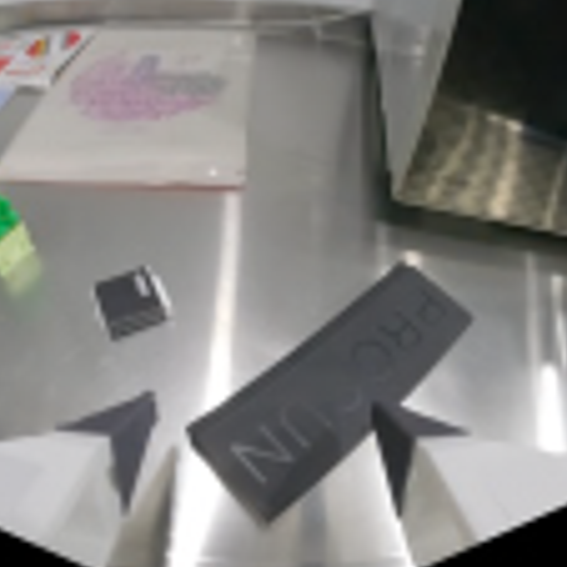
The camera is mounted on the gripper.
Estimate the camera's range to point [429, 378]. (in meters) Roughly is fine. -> About 0.25 meters from the camera.
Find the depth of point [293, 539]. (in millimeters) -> I'd say 190 millimeters.
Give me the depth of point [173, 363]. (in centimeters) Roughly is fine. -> 24 centimeters from the camera.
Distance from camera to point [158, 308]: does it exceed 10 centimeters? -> Yes
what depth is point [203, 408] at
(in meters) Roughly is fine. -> I'd estimate 0.23 meters.
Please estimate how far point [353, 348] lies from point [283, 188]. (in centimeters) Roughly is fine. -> I get 16 centimeters.
